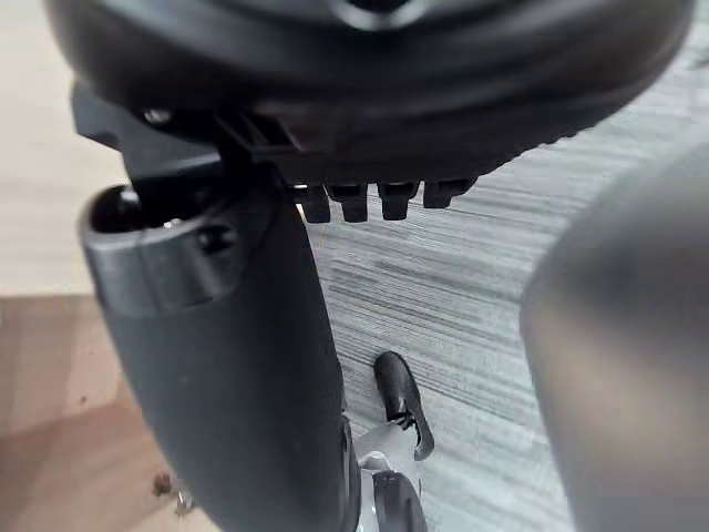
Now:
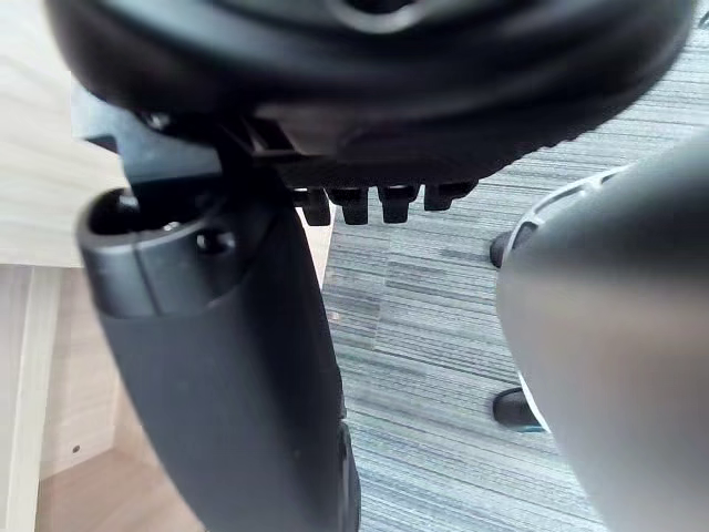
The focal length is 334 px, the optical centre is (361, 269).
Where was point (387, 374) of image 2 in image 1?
hidden
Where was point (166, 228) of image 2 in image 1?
on the gripper
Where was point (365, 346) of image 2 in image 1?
hidden
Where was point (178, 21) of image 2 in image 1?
on the gripper
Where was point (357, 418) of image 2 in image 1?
hidden
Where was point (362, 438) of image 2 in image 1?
hidden
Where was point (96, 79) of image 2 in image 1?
on the gripper
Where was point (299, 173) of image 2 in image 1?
on the gripper
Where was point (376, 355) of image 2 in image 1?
hidden
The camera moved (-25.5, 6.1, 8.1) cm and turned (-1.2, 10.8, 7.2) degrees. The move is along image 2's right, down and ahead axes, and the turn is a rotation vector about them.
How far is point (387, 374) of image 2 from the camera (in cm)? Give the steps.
Same point in image 1: hidden, so can't triangulate
Estimated depth ≈ 59.8 cm
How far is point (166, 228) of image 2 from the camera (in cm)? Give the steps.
Same point in image 1: it moves with the camera, so can't triangulate
Estimated depth ≈ 5.1 cm
